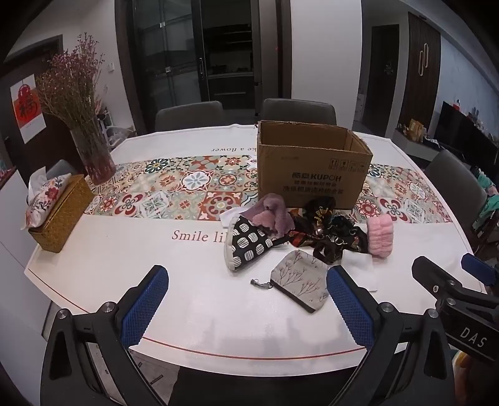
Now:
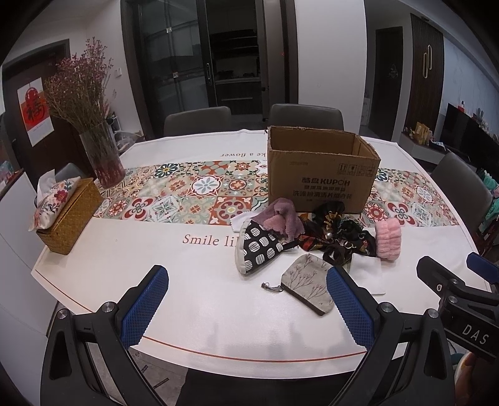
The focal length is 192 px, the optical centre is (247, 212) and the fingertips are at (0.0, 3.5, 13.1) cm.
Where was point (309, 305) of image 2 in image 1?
[299, 302]
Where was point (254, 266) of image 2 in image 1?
[243, 262]
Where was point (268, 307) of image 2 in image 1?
[258, 303]
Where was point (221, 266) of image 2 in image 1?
[210, 262]
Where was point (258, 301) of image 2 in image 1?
[247, 297]
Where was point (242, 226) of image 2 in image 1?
[231, 222]
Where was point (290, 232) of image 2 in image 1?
[280, 227]
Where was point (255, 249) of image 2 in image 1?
[244, 245]
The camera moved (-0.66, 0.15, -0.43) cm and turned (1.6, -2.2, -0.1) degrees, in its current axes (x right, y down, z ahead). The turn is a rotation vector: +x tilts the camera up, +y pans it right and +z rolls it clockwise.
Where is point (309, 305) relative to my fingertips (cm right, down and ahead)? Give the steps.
Same point in image 1: (299, 302)
Lens distortion: too large to triangulate
Depth ≈ 27.6 cm
Right of the camera ≈ 10.2 cm
Down from the camera ≈ 15.1 cm
Offset = (right, down, depth) - fingertips = (10.2, 15.1, 27.6) - (0.0, 3.5, 13.1) = (10.2, 11.6, 14.5) cm
Would closing now pinch that exact spot? no
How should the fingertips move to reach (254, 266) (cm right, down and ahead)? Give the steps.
Same point in image 1: (243, 262)
Lens distortion: small
With the camera's turn undone = (243, 262) rotated by (-1.6, 2.2, 0.1) degrees = (250, 268)
Disparity in x = 250 - 254 = -4 px, too small to triangulate
Depth ≈ 32.3 cm
Right of the camera ≈ 1.3 cm
Down from the camera ≈ 9.2 cm
Offset = (right, down, depth) - fingertips = (1.3, 9.2, 32.3) - (0.0, 3.5, 13.1) = (1.3, 5.7, 19.2) cm
Would closing now pinch that exact spot? no
